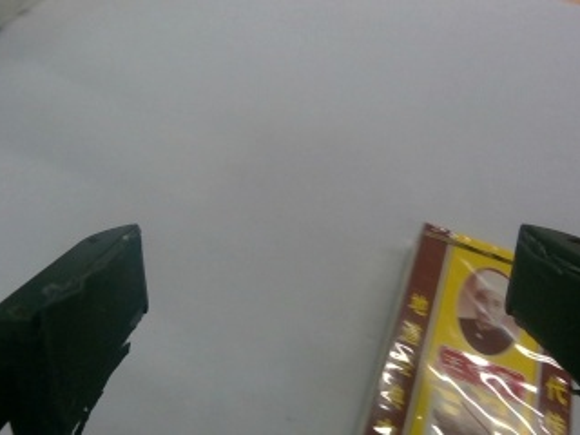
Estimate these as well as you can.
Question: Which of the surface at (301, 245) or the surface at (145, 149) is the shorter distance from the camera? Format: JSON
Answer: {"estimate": "surface at (301, 245)"}

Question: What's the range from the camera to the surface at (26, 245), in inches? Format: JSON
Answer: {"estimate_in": 7.3}

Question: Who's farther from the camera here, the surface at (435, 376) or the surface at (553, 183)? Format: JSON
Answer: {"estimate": "surface at (553, 183)"}

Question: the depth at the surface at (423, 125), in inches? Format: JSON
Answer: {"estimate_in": 8.6}

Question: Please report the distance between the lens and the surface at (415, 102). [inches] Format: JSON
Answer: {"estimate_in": 9.0}

